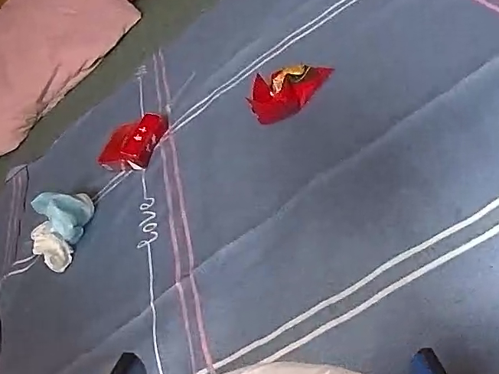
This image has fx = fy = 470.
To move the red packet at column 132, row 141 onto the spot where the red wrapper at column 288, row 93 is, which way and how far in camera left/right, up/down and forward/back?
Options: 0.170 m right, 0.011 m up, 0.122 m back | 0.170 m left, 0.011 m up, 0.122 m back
0.170 m right, 0.011 m up, 0.122 m back
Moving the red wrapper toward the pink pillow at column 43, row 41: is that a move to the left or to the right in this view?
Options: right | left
left
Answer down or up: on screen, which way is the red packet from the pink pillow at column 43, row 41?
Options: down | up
down
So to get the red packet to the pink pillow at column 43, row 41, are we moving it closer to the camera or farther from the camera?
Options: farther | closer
farther
